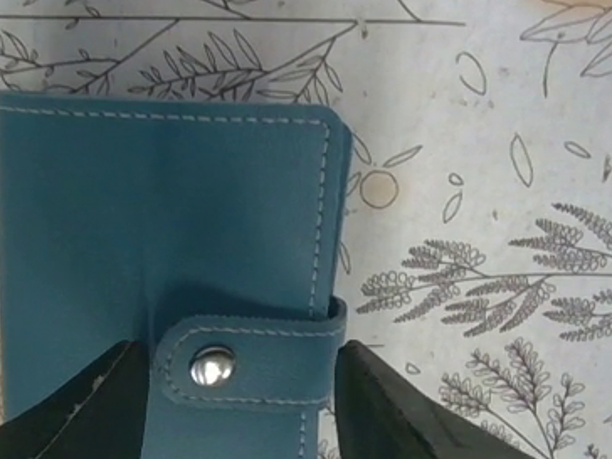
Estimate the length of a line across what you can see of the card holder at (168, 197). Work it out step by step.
Physical size ≈ 7.2 cm
Edge pixels: (0, 322), (343, 332)
Size in the image = sqrt((343 - 0)^2 + (332 - 322)^2) = 343 px
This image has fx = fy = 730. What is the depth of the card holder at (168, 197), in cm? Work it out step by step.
Depth = focal length * physical size / size in the image = 730 * 7.2 / 343 = 15.3 cm
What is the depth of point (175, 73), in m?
0.16
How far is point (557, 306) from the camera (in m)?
0.19
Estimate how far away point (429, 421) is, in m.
0.10
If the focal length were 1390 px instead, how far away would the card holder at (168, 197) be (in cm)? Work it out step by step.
Depth = focal length * physical size / size in the image = 1390 * 7.2 / 343 = 29.2 cm
